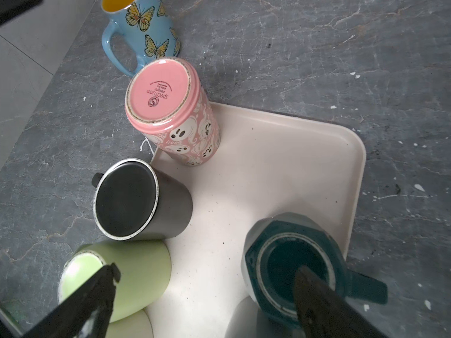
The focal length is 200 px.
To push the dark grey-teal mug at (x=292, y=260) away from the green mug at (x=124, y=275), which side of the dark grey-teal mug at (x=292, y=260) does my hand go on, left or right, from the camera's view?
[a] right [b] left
[b]

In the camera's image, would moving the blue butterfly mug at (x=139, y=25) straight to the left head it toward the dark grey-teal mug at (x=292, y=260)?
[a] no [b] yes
[a]

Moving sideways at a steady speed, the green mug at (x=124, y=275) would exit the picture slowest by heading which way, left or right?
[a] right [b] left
[a]

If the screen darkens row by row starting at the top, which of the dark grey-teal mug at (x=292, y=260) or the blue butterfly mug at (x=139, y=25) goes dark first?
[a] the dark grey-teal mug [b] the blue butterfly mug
[b]

